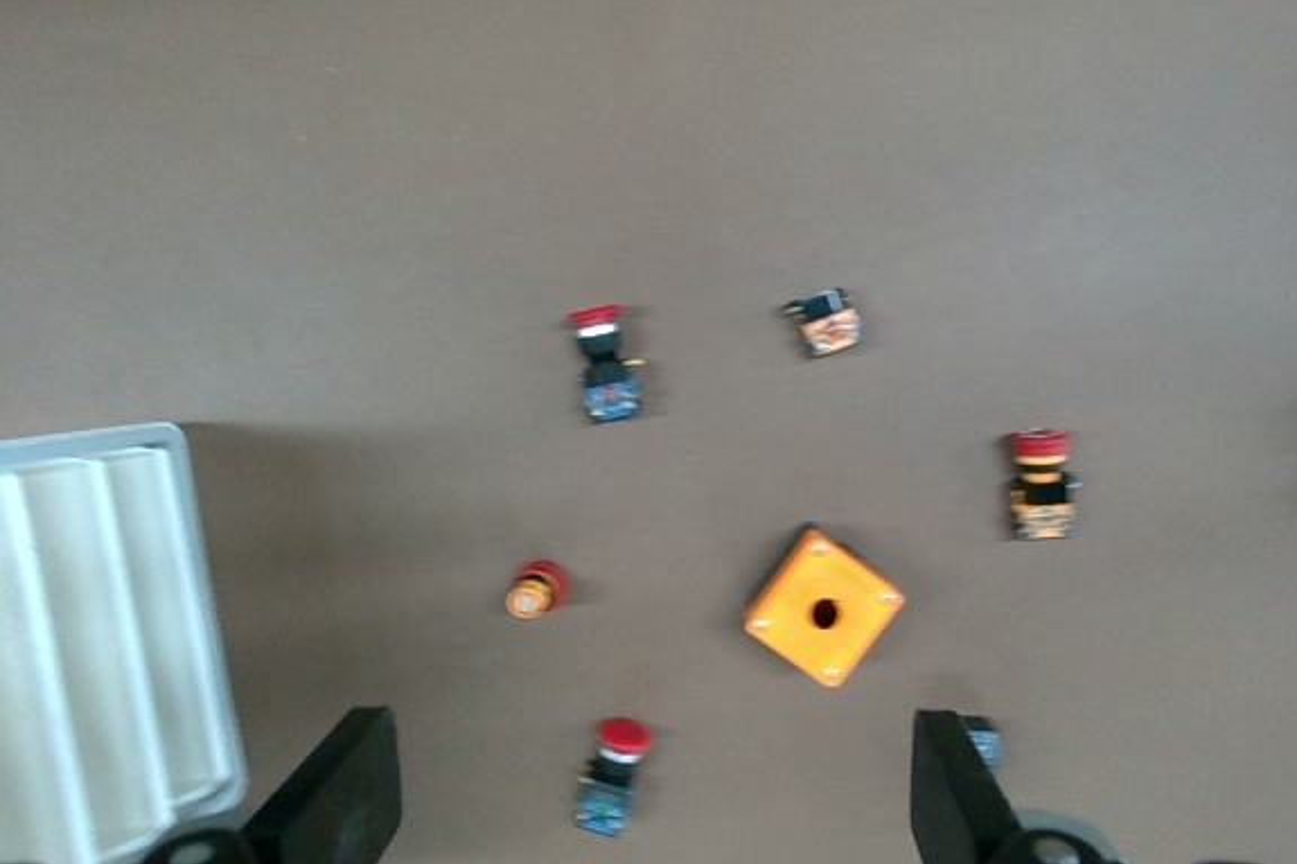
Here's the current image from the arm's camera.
Q1. If you cut the picture in two and binned the half without the white ribbed plastic tray at (118,713), which half, left or right, did you bin?
A1. right

Q2. Panning which way, right or left, would be sensible if you want the white ribbed plastic tray at (118,713) centred in the shot?
A2. left

